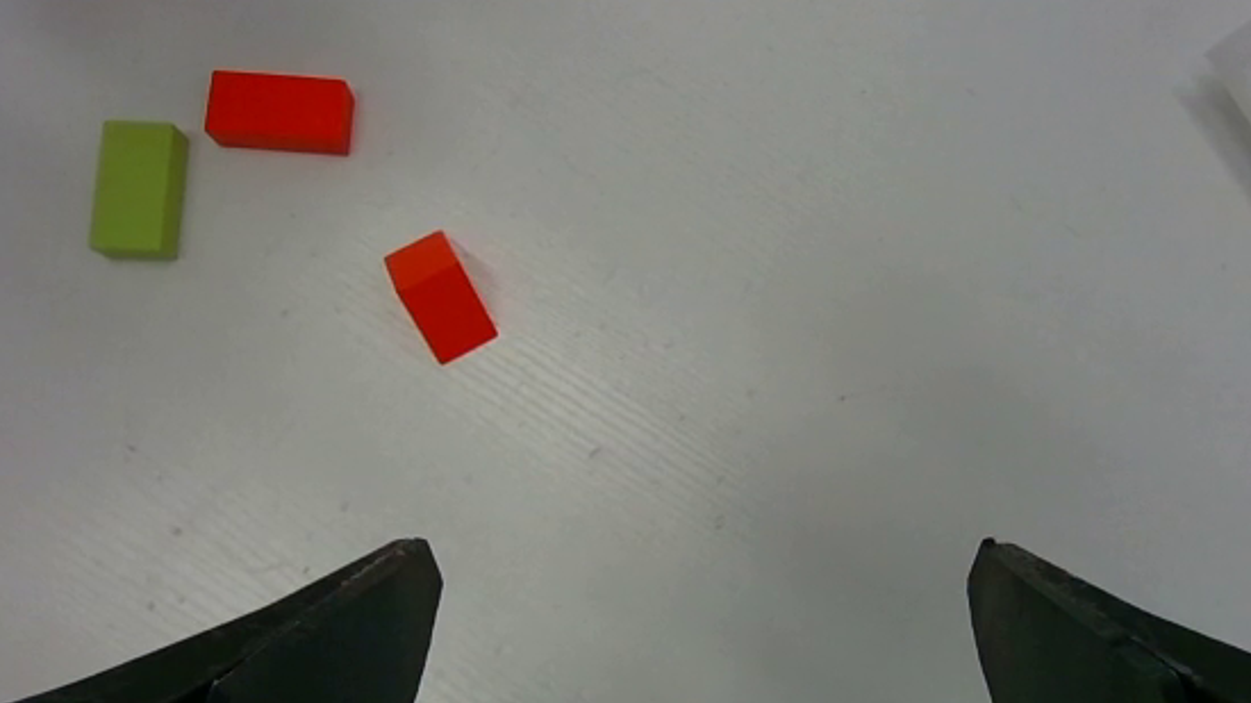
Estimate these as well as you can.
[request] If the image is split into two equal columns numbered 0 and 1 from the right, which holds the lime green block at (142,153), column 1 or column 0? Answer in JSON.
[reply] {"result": "column 1"}
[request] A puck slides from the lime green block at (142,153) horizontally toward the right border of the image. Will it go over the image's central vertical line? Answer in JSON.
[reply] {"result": "yes"}
